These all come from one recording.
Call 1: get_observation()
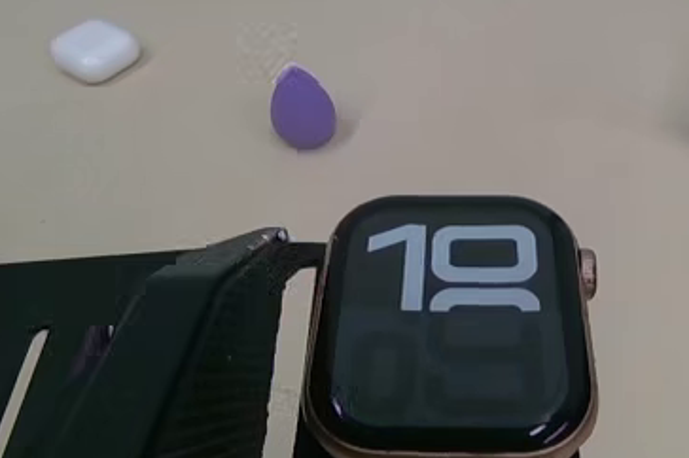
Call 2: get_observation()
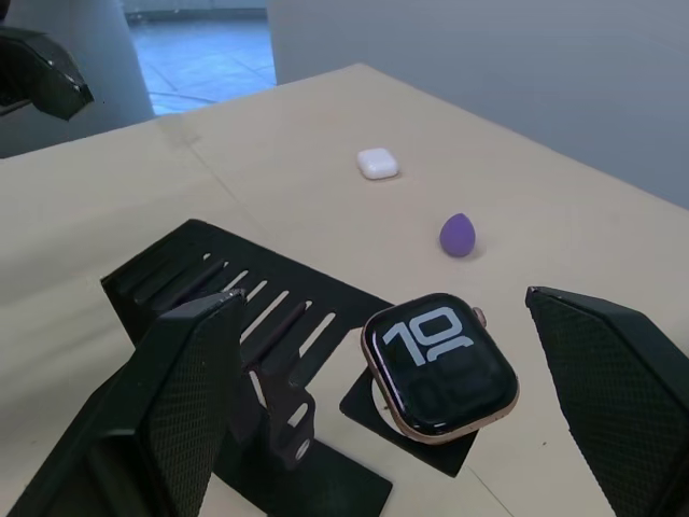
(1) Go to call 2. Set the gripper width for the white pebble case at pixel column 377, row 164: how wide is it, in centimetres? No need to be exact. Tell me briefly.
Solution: It measures about 5 cm.
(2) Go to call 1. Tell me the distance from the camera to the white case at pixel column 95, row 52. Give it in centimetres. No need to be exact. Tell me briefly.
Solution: I'd estimate 48 cm.
